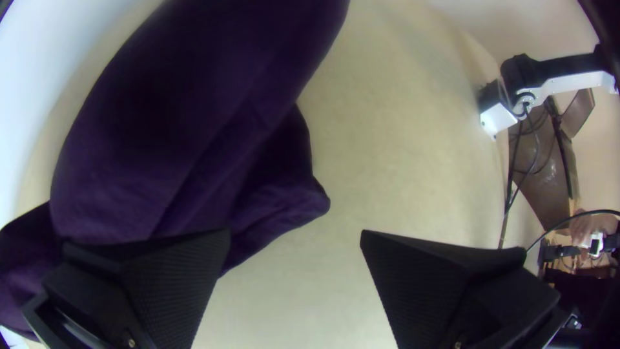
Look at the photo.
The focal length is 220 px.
**Using depth, how far is the spot at (212, 298) from the spot at (222, 214) (centimetres)? Format: JSON**
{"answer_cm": 8.5}

**Which is farther out, the spot at (289, 217) or the spot at (182, 304)? Format: JSON**
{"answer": "spot at (289, 217)"}

**Estimate how far the spot at (289, 217) lies from the spot at (287, 160) in the physical scene. Report lengths in centimetres. Format: JSON**
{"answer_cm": 4.9}

**Checking: how far is the spot at (212, 298) from my camera right now (centimetres)? Format: JSON**
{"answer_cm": 18.0}

**Of the spot at (287, 149) and the spot at (419, 129), which one is farther from the camera? Format: JSON**
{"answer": "spot at (419, 129)"}

**In this picture, how far from the camera is the spot at (287, 160) (centimetres)? Format: JSON**
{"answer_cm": 19.4}

